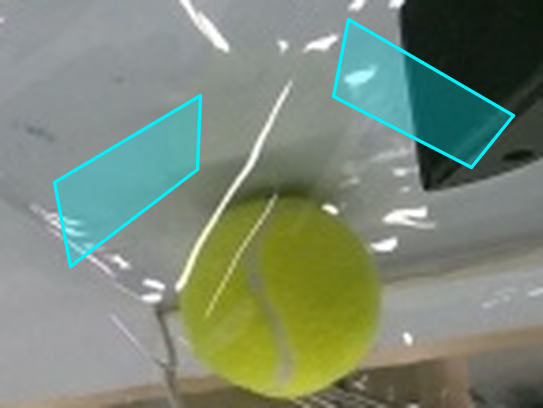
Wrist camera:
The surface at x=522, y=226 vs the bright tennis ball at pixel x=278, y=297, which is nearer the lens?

The bright tennis ball at pixel x=278, y=297

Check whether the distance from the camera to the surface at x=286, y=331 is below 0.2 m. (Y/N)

N

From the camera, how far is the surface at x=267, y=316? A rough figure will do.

About 0.27 m

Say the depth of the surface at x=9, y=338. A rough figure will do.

About 0.42 m

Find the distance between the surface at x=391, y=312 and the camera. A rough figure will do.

About 0.41 m

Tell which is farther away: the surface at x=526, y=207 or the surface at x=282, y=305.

The surface at x=526, y=207

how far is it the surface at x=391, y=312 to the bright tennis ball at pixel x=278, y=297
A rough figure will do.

About 0.15 m

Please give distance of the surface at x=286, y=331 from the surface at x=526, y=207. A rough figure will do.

About 0.10 m

